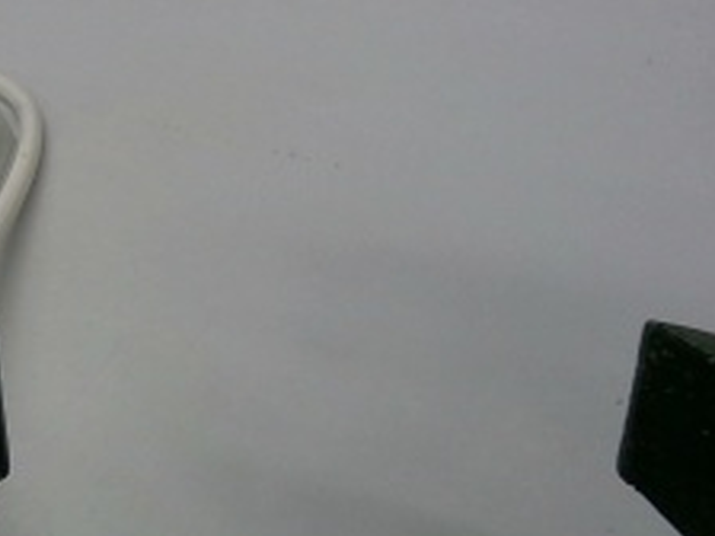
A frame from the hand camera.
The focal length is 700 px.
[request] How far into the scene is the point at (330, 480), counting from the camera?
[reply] 5.6 in
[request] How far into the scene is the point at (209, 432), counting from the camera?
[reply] 5.8 in
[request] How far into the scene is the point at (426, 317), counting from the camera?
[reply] 6.6 in
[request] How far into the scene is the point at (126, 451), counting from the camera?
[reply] 5.7 in
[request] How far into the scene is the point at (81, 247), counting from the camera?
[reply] 7.3 in
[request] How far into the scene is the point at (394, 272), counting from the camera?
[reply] 7.0 in
